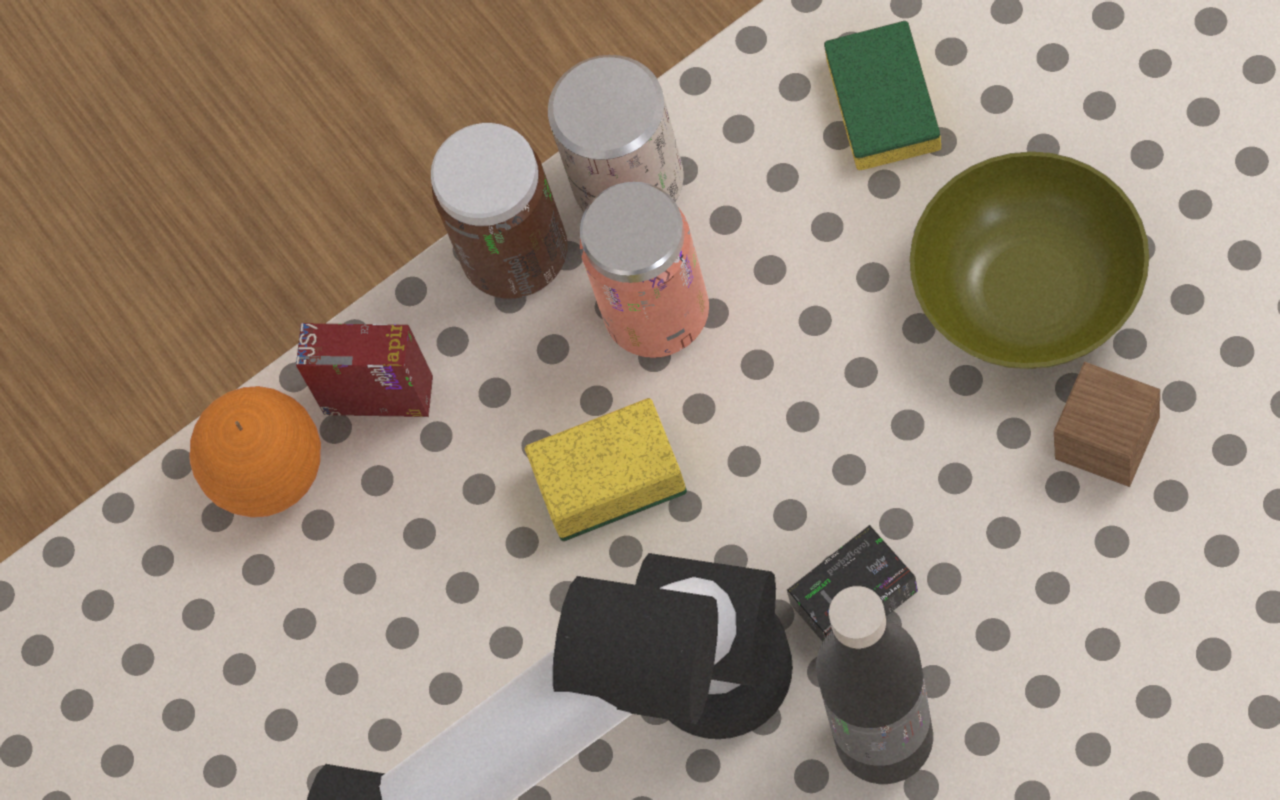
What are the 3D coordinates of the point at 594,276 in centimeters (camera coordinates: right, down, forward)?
(-2.8, -7.6, 206.0)

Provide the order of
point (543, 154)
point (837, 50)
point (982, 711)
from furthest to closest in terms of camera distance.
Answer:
point (543, 154) > point (837, 50) > point (982, 711)

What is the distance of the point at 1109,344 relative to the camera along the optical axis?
211.4 centimetres

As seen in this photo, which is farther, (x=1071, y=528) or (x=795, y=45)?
(x=795, y=45)

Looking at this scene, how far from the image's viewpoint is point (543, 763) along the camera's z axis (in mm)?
1790

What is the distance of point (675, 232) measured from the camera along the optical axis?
204.2cm

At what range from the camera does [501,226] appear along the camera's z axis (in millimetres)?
2085

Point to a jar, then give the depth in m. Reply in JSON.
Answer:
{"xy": [498, 210], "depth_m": 2.070}

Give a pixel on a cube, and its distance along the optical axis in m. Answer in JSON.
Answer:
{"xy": [1107, 424], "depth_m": 2.040}

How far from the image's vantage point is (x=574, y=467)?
2.088m

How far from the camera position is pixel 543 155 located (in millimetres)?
3234

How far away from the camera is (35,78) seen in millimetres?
3344

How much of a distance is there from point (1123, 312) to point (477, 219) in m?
0.406

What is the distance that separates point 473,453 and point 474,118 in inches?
45.68

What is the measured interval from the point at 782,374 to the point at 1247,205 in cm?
31.6

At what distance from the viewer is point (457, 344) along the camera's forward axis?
2.174 meters

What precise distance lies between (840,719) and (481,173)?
420 millimetres

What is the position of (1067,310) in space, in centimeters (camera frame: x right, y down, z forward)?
(27.1, -5.7, 212.2)

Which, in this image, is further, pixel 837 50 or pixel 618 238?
pixel 837 50
